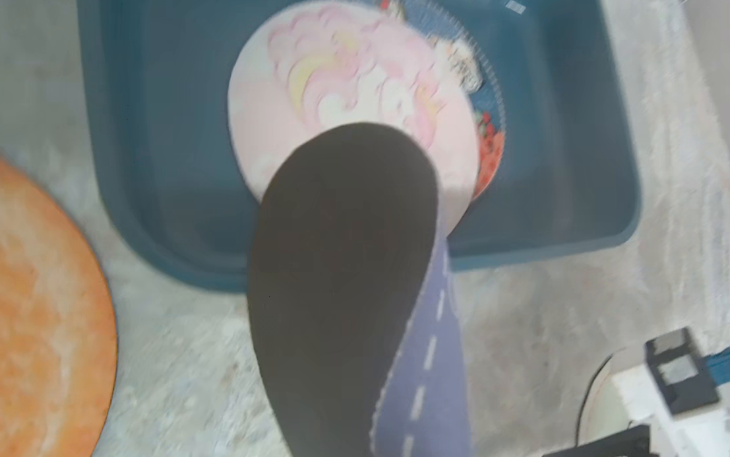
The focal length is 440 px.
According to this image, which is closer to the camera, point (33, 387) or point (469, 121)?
point (33, 387)

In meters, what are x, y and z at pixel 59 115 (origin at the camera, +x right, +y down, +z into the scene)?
(-0.150, -0.053, 0.263)

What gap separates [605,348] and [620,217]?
0.386 feet

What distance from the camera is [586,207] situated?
35.0cm

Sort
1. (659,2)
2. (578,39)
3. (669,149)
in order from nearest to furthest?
(578,39), (669,149), (659,2)

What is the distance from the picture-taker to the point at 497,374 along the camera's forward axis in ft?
1.043

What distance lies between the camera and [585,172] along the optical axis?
35.3 centimetres

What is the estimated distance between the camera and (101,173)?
19.8 centimetres

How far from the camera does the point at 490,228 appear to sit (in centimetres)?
34.0

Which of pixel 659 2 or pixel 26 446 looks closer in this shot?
pixel 26 446

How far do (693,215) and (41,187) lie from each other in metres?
0.565

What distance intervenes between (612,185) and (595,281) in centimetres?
8.9

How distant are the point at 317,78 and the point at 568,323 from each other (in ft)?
0.875

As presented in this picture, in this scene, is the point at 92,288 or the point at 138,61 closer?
the point at 92,288

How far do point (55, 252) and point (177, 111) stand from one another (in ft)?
0.298

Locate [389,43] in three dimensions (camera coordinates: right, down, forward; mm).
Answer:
(20, -126, 328)

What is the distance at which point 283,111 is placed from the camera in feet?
0.963

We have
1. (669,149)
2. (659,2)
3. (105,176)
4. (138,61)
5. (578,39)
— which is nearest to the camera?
(105,176)

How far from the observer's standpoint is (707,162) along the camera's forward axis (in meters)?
0.477

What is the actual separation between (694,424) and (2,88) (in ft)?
1.229

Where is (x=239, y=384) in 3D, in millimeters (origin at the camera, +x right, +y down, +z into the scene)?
(-65, 81, 263)

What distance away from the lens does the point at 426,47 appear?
0.341 m

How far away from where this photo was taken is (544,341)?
338 mm
